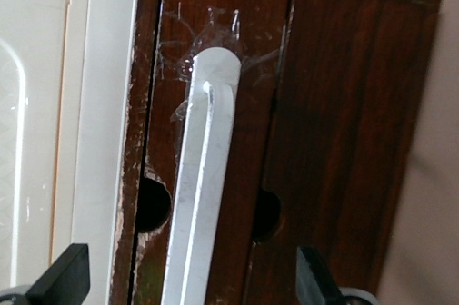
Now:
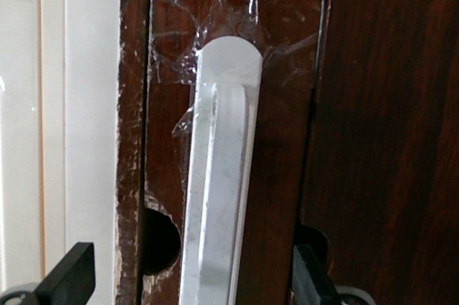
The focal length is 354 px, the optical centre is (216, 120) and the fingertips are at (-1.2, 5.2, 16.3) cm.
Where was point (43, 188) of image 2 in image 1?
[57, 162]
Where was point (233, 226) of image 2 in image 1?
[221, 185]
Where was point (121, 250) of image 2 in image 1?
[123, 212]
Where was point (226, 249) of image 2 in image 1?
[215, 202]
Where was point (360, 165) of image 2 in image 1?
[306, 146]
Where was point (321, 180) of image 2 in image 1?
[278, 156]
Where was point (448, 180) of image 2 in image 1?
[364, 157]
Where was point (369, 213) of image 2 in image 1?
[311, 181]
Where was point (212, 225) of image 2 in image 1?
[206, 184]
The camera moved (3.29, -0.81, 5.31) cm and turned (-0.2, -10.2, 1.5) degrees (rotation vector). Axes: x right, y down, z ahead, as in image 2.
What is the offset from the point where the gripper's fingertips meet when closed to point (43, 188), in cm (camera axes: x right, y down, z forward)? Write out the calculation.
Match in image 1: (57, 162)
Lens distortion: small
With the camera's turn undone = (57, 162) rotated by (0.2, 10.2, -1.5) degrees = (129, 161)
Disparity in x = 129 - 43 = 86 px
Pixels from centre = 129 - 216 = -87 px
Depth = (focal length * move right - pixels from centre * move ahead) / disparity = (354 * 3.29 - (-87) * 5.31) / 86 = (1164.66 - (-461.97)) / 86 = 1626.63 / 86 = 18.9 cm
Right of the camera = (x - centre x) * depth / focal length = (43 - 216) * 18.9 / 354 = -9.2 cm
Down from the camera = (y - centre y) * depth / focal length = (188 - 120) * 18.9 / 354 = 3.6 cm
From the fingertips = (right, down, depth) - fingertips = (-9.2, 3.6, 18.9) - (-1.2, 5.2, 16.3) = (-8.0, -1.6, 2.6) cm
Between the fingers? no
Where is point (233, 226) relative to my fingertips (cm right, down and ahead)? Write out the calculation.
Match in image 1: (221, 185)
Lens distortion: small
With the camera's turn undone = (221, 185) rotated by (0.2, 10.2, -1.5) degrees = (287, 184)
Disparity in x = 287 - 233 = 54 px
Pixels from centre = 287 - 216 = 71 px
Depth = (focal length * move right - pixels from centre * move ahead) / disparity = (354 * 3.29 - 71 * 5.31) / 54 = (1164.66 - 377.01) / 54 = 787.65 / 54 = 14.6 cm
Right of the camera = (x - centre x) * depth / focal length = (233 - 216) * 14.6 / 354 = 0.7 cm
Down from the camera = (y - centre y) * depth / focal length = (226 - 120) * 14.6 / 354 = 4.4 cm
From the fingertips = (right, down, depth) - fingertips = (0.7, 4.4, 14.6) - (-1.2, 5.2, 16.3) = (1.9, -0.8, -1.7) cm
Between the fingers? maybe
